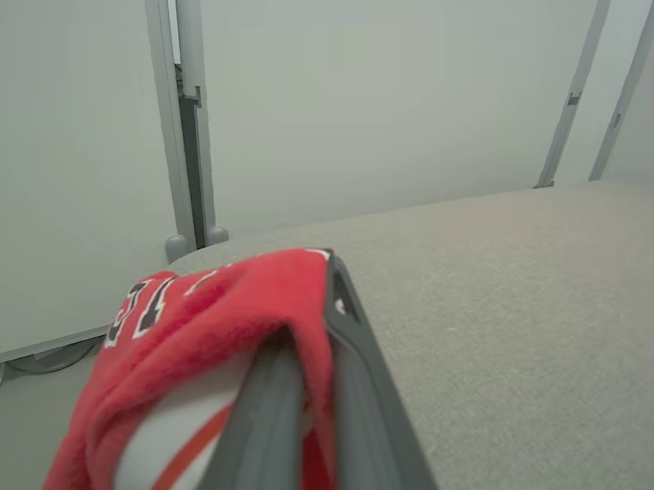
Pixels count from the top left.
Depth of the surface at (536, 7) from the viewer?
870 mm.
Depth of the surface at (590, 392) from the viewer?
252 mm.
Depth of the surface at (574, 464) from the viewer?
207 mm.
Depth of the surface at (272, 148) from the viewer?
709 mm.
